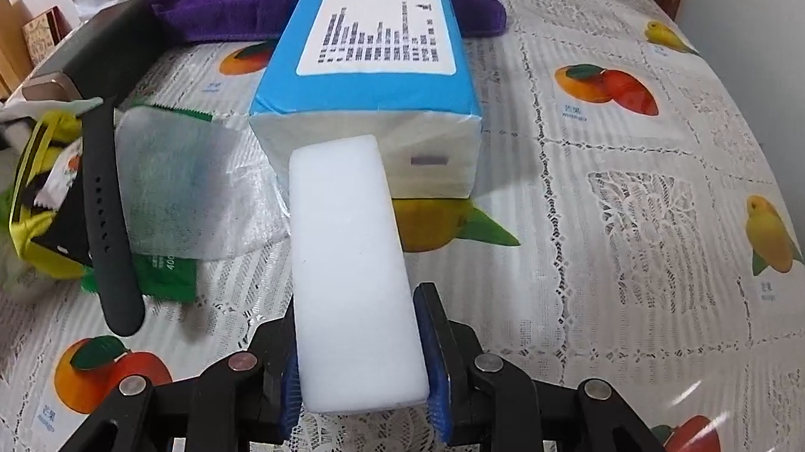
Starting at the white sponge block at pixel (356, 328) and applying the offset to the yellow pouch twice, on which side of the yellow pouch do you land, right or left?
left

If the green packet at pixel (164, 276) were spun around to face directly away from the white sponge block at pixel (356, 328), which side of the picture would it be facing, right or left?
left

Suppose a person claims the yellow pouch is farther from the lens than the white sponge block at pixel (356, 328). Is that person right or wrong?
right

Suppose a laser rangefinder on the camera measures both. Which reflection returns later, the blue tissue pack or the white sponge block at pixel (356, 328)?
the blue tissue pack

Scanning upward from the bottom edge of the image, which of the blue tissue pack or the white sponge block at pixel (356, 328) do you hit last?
the blue tissue pack

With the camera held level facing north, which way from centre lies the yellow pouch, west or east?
west

